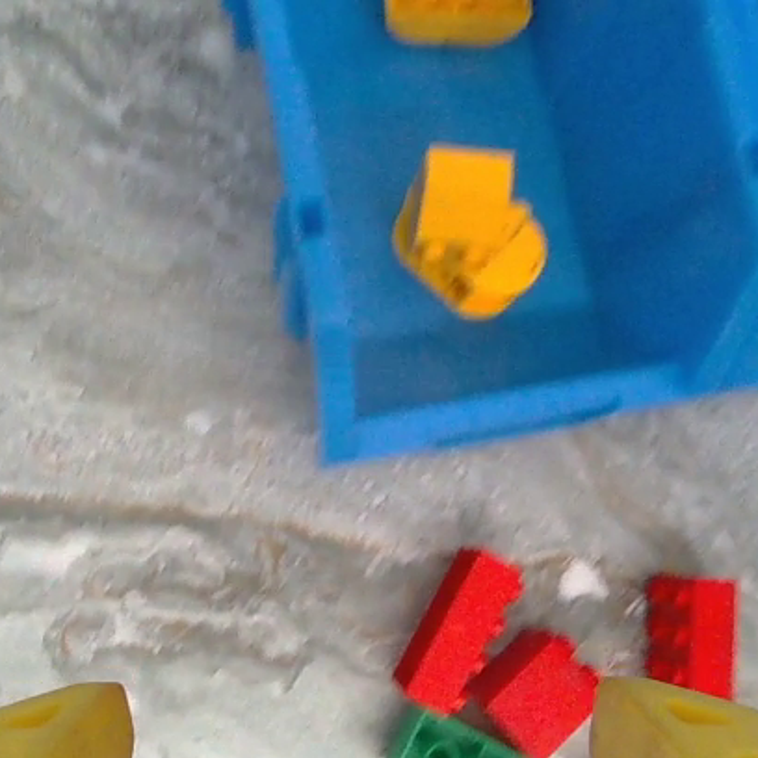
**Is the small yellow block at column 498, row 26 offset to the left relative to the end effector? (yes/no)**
no

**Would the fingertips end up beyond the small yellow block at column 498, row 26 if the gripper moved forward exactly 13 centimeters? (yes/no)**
no

